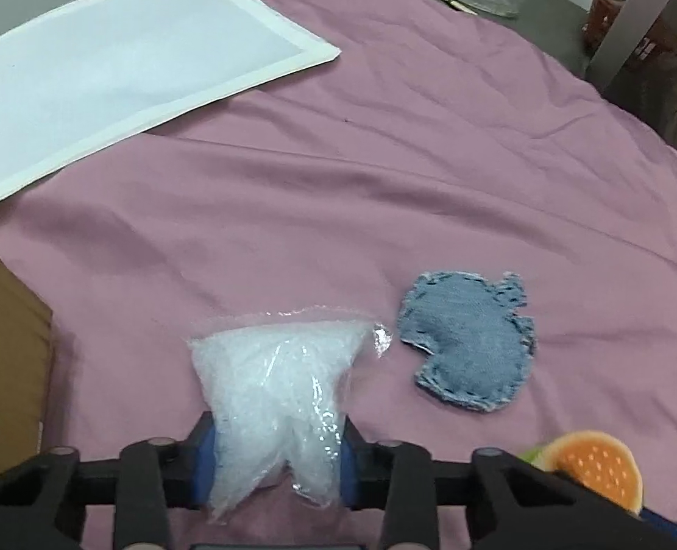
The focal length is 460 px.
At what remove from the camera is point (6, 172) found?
0.211 metres

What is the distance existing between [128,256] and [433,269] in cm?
14.6

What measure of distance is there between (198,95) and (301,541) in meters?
0.256

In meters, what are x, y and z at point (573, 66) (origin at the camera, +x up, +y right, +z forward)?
(0.277, 0.315, 0.493)

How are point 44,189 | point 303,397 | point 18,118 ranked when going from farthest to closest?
1. point 18,118
2. point 44,189
3. point 303,397

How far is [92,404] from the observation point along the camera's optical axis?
15.7 cm

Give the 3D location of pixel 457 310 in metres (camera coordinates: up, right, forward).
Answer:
(-0.015, 0.051, 0.188)

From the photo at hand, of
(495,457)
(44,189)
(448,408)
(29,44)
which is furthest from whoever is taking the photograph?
(29,44)

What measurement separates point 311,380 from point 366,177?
0.440 feet

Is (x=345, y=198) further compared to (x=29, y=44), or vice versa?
(x=29, y=44)

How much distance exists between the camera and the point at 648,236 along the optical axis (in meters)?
0.272

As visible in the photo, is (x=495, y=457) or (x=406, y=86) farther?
(x=406, y=86)

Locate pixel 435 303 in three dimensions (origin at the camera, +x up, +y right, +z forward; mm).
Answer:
(-12, 42, 192)

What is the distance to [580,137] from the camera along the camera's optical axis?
31.5 centimetres

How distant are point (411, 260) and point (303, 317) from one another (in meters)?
0.064

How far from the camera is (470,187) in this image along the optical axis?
0.257 meters

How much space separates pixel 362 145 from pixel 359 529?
0.670ft

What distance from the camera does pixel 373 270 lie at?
0.695 ft

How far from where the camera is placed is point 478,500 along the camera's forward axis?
8.3 centimetres

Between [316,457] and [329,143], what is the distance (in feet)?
0.610

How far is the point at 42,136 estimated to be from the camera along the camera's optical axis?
23.2 cm

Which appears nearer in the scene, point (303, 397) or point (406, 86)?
point (303, 397)

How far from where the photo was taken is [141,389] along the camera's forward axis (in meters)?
0.164
